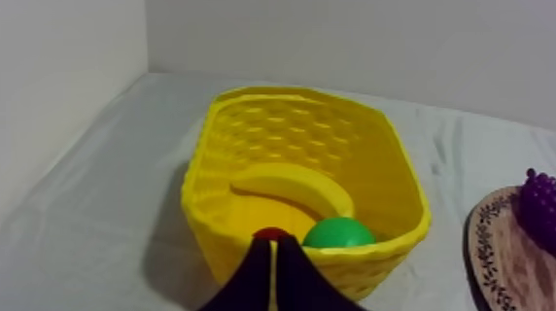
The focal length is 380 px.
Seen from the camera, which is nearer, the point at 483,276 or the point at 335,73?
the point at 483,276

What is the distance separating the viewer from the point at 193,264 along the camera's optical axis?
338mm

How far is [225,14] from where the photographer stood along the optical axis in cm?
67.2

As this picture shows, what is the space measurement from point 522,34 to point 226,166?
630 mm

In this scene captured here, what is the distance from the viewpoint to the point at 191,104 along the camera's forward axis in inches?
24.20

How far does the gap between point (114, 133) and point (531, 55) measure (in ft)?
2.579

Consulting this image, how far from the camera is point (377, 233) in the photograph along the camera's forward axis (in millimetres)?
349

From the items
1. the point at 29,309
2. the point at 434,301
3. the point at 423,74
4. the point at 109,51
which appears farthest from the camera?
the point at 423,74

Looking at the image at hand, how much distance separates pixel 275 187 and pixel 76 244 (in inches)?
9.09

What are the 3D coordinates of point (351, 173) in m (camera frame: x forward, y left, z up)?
(0.422, -0.083, -0.020)

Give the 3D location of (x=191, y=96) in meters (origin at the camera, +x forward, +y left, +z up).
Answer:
(0.641, 0.150, 0.103)

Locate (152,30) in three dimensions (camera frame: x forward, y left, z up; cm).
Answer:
(70.0, 25.2, 25.4)

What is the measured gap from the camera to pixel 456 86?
0.684 meters

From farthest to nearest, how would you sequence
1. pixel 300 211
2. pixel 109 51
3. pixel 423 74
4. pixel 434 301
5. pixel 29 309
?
pixel 423 74, pixel 109 51, pixel 300 211, pixel 434 301, pixel 29 309

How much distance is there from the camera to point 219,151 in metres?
0.374

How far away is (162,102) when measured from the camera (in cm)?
61.3

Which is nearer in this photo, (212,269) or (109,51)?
(212,269)

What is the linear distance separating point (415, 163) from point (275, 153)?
8.63 inches

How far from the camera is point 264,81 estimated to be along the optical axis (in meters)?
0.729

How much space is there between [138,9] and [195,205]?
0.534 metres

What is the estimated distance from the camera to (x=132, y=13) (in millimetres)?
626

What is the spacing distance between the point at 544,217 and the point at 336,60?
1.514ft

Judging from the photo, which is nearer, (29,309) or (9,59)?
(29,309)
